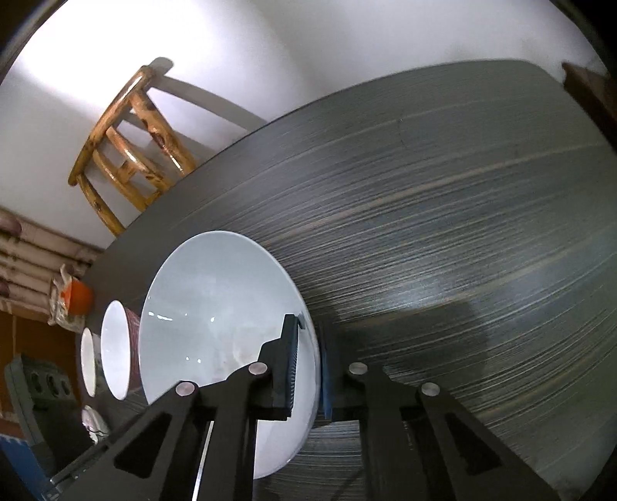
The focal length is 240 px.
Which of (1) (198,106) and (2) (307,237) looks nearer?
(2) (307,237)

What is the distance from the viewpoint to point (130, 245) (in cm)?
32.2

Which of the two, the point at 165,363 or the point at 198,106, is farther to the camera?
the point at 198,106

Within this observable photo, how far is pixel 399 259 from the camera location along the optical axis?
146 mm

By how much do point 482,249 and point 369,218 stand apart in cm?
8.3

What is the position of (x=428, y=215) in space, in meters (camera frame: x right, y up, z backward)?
(0.083, 0.031, -0.144)

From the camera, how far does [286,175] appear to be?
0.206 meters

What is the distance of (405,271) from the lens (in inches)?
5.60

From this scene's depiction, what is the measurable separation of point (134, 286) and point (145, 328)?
18.8 cm

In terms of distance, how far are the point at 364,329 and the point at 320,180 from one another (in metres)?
0.122

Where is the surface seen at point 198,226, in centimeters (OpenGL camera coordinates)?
(-11.9, 3.9, -24.1)

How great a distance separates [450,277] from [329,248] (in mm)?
86

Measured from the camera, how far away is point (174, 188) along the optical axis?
0.296m

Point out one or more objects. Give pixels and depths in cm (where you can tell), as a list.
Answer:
- orange container [77, 299]
- wooden chair [127, 143]: 32.8 cm

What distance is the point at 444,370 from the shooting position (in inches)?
4.49

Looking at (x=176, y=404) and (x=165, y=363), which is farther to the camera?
(x=165, y=363)

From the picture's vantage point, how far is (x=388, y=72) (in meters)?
0.310

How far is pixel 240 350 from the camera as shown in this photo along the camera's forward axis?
0.158 m
